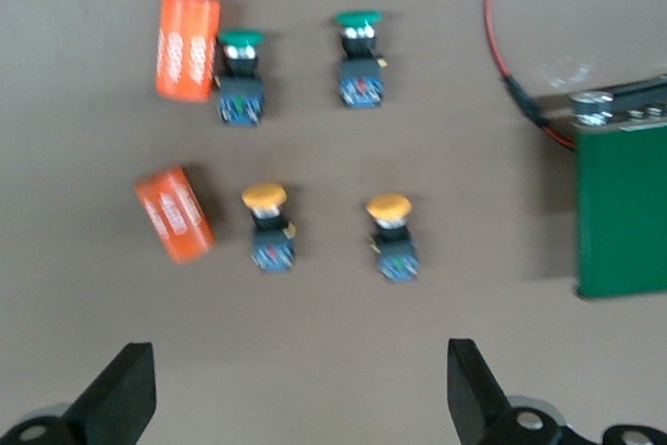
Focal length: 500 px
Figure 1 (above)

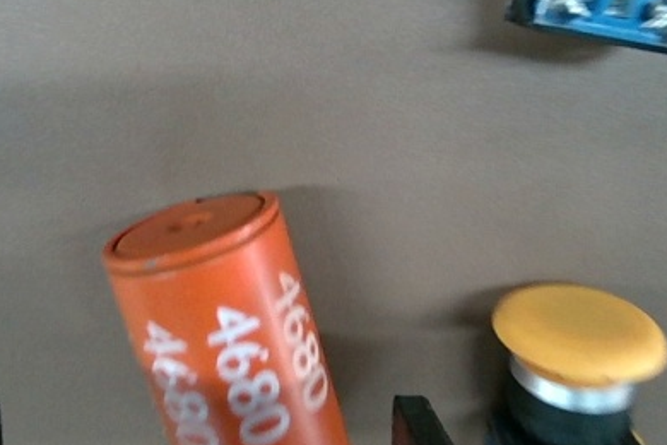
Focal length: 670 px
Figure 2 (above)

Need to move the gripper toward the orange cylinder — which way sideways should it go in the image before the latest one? left
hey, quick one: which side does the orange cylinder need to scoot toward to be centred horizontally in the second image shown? right
